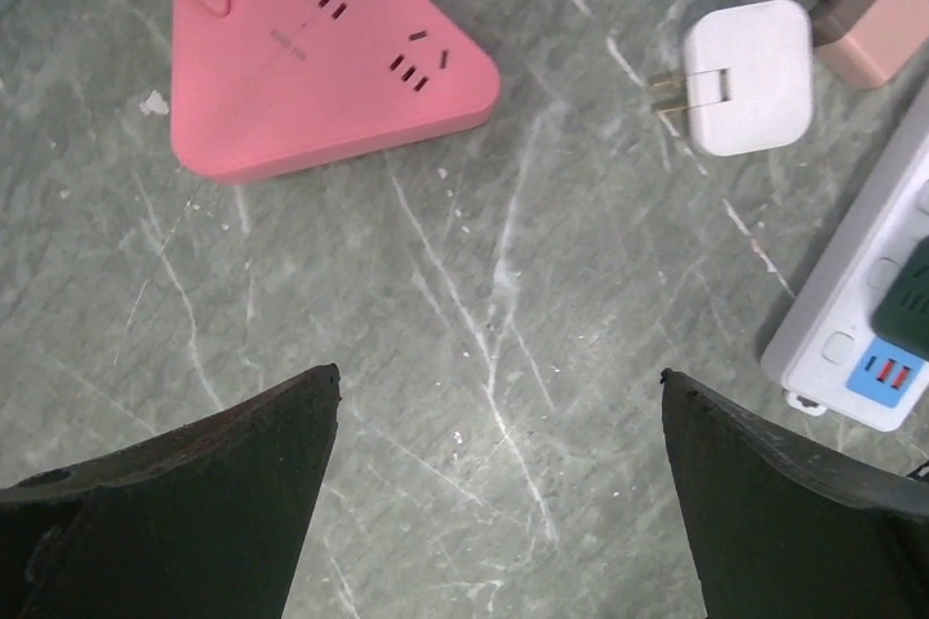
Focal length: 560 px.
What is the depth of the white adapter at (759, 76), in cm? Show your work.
Actual size: about 5.8 cm
Opposite edges: (687, 82), (810, 73)
Size in the image = sqrt((810 - 687)^2 + (82 - 73)^2) = 123 px
Depth = focal length * actual size / size in the image = 560 * 5.8 / 123 = 26.4 cm
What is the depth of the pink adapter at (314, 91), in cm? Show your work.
Actual size: about 12.8 cm
Opposite edges: (172, 91), (498, 91)
Size in the image = 498 - 172 = 326 px
Depth = focal length * actual size / size in the image = 560 * 12.8 / 326 = 22.0 cm
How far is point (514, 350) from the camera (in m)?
0.304
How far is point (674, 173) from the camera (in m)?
0.283
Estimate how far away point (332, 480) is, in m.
0.318
